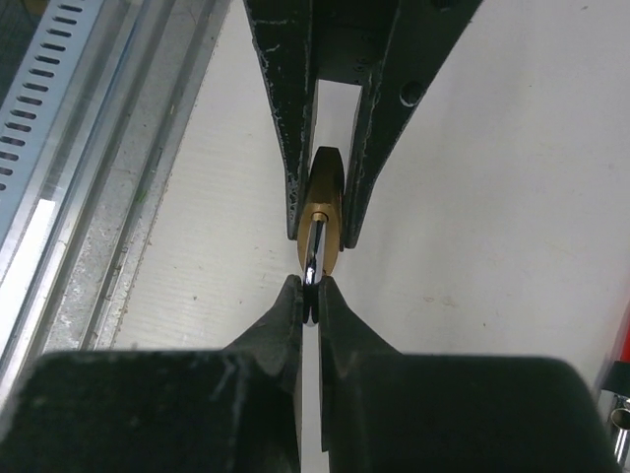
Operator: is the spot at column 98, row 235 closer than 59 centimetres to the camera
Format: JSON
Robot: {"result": true}
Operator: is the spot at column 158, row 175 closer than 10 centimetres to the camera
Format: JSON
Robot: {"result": false}
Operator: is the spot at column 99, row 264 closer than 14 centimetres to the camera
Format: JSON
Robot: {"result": false}
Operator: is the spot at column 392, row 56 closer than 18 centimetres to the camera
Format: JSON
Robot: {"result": true}
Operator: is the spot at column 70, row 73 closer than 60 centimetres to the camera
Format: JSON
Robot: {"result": true}
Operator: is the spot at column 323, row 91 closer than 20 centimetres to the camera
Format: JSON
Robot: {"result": false}
